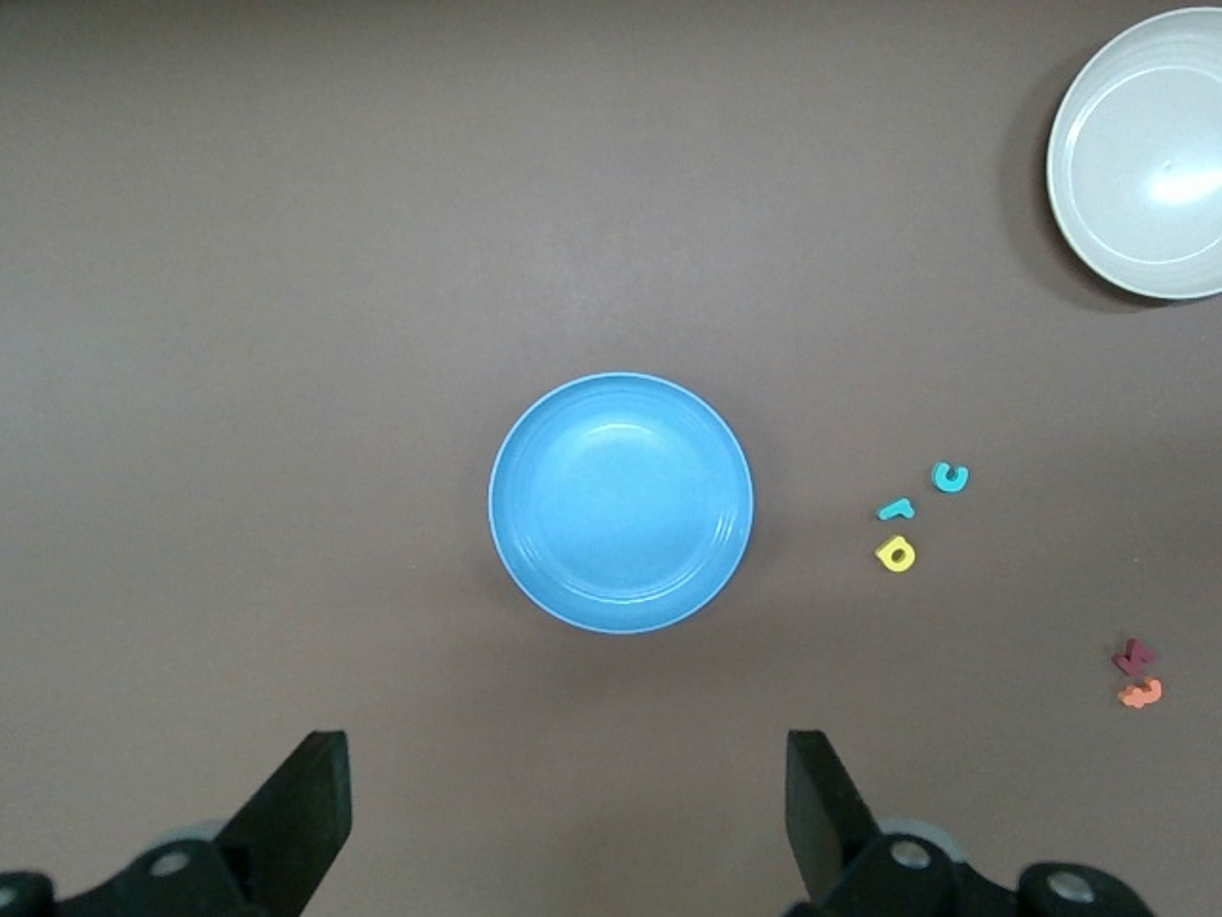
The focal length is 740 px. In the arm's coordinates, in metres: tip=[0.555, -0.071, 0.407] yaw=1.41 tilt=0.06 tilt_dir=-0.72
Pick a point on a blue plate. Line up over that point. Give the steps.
Blue plate: at (621, 505)
Where the gripper would land: (620, 474)
Gap right in the picture ≈ 0.000 m
Gap up in the picture ≈ -0.023 m
Picture right, in the arm's axes = (cos(yaw), sin(yaw)) = (cos(1.41), sin(1.41)) = (0.160, 0.987)
Picture up, in the arm's axes = (-sin(yaw), cos(yaw)) = (-0.987, 0.160)
Move = gap right · picture right + gap up · picture up = 0.000 · (0.160, 0.987) + (-0.023) · (-0.987, 0.160) = (0.023, -0.004) m
Goal = tip + move = (0.555, -0.071) + (0.023, -0.004) = (0.578, -0.075) m
Distance to move = √(0.023² + (-0.004)²) = 0.023 m
Lined up already (within 0.02 m)? 0.023 ≥ 0.02, so no
